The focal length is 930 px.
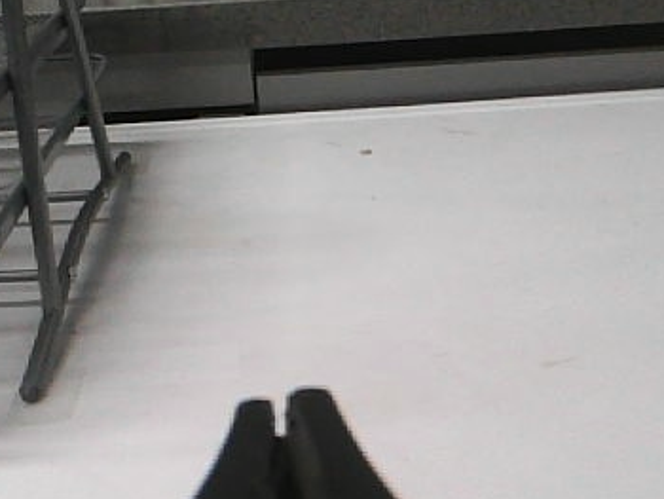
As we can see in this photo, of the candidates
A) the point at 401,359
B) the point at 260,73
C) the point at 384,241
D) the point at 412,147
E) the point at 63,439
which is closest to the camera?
the point at 63,439

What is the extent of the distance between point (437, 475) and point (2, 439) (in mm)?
190

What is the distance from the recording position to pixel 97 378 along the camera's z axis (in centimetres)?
44.8

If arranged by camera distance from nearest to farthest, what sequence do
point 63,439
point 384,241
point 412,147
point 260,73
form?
1. point 63,439
2. point 384,241
3. point 412,147
4. point 260,73

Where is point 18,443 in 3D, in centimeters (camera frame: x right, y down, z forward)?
(-13.8, 8.5, 40.9)

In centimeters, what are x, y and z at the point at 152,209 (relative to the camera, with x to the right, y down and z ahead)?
(-11.8, -2.6, 60.7)

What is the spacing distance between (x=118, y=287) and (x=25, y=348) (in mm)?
67

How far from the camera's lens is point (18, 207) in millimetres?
449

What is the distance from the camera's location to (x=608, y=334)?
1.531ft

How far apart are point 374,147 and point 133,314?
0.254m

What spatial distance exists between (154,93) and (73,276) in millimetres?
274

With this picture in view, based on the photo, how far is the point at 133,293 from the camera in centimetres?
51.8

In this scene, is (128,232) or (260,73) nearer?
(128,232)

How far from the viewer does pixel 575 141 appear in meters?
0.677

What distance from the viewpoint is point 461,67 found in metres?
0.746

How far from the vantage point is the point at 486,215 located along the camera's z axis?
1.917 ft

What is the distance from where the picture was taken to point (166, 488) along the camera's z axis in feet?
1.256

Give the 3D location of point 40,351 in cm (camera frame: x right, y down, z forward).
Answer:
(-14.2, 5.0, 45.0)

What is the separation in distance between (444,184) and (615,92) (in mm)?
213

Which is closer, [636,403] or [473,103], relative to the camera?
[636,403]

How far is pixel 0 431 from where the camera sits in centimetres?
41.5

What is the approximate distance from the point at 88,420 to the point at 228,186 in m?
0.248

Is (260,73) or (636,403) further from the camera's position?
(260,73)
